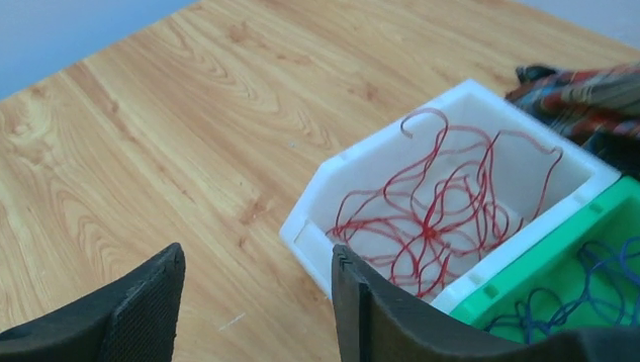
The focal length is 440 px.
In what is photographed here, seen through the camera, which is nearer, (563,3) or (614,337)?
(614,337)

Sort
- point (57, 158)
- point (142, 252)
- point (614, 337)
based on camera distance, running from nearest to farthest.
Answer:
point (614, 337), point (142, 252), point (57, 158)

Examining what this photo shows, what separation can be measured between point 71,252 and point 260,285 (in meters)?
0.164

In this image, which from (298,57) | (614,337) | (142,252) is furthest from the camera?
(298,57)

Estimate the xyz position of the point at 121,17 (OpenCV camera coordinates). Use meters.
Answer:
(-0.255, -0.210, 0.542)

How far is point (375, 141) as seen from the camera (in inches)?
12.04

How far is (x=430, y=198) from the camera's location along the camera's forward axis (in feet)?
1.159

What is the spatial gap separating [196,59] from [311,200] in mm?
288

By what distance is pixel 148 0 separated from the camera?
0.556 meters

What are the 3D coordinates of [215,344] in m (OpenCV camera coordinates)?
(-0.073, 0.115, 0.294)

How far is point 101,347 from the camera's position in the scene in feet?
0.239

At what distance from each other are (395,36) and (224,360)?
0.396 metres

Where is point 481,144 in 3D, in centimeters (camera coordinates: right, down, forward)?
(11.9, -2.7, 33.7)

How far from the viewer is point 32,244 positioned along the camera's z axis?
0.344 m

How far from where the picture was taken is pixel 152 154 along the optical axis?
1.336 feet

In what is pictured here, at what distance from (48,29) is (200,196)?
1.033 ft

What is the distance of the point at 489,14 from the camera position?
1.760 ft

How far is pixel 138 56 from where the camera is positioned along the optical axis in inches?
19.89

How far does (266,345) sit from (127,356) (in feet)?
0.729

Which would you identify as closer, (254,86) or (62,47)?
(254,86)

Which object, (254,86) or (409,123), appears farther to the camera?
(254,86)

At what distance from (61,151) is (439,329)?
438 mm

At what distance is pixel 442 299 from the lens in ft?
0.778
